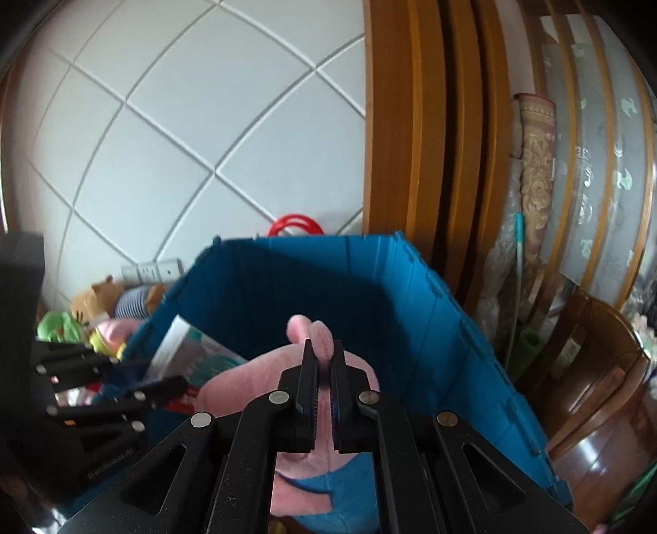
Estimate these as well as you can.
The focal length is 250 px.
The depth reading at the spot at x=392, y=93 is 51.0 cm.
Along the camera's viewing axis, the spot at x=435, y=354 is 31.5 cm out.
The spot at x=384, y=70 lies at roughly 47.3 cm from the camera.
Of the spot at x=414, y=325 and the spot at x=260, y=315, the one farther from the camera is the spot at x=260, y=315.
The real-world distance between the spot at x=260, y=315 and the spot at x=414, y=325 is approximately 37.1 cm.
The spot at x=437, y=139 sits 54.8 cm from the camera.
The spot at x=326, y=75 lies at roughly 55.2 cm from the camera.
